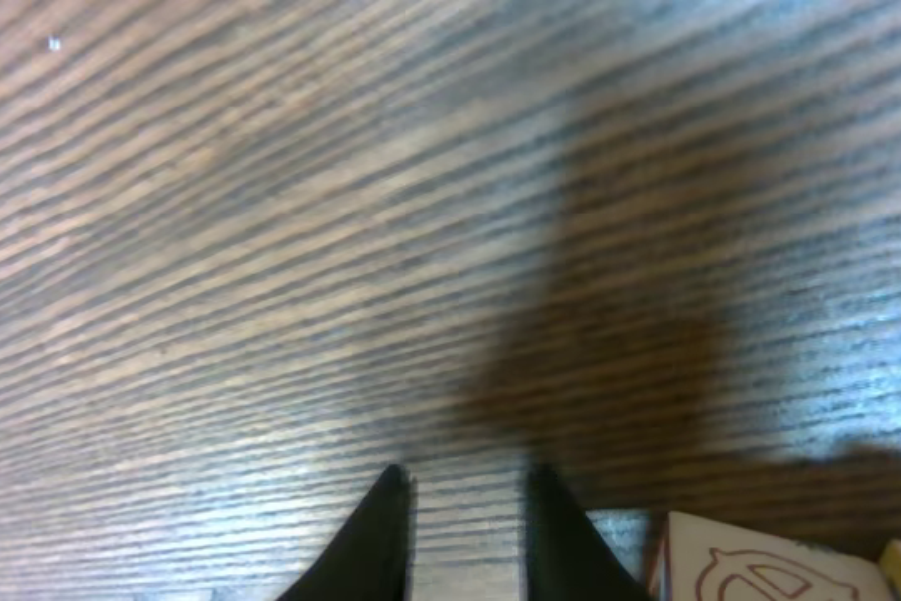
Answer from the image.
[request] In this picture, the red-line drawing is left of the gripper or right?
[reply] right
